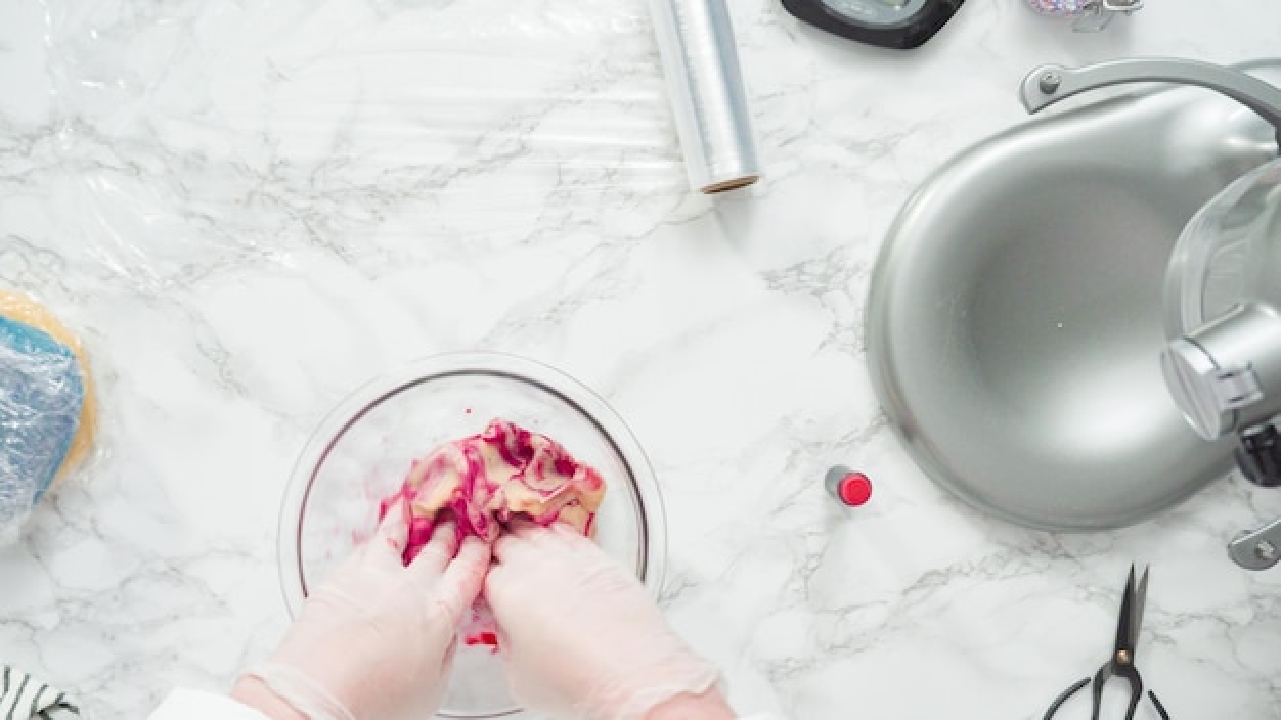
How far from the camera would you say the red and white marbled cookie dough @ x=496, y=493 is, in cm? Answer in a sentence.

The depth of the red and white marbled cookie dough @ x=496, y=493 is 102.8 cm.

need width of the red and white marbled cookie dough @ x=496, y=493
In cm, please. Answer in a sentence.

The estimated width of the red and white marbled cookie dough @ x=496, y=493 is 12.7 cm.

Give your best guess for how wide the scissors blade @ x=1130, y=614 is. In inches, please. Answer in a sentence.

The width of the scissors blade @ x=1130, y=614 is 0.5 in.

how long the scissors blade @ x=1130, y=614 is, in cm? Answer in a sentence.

At its longest, the scissors blade @ x=1130, y=614 measures roughly 5.7 cm.

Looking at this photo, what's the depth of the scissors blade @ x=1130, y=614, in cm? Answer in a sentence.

Measured from the camera, the scissors blade @ x=1130, y=614 is 110.6 cm away.

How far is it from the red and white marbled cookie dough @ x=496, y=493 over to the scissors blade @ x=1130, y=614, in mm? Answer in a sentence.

The vector from the red and white marbled cookie dough @ x=496, y=493 to the scissors blade @ x=1130, y=614 has a length of 402 mm.

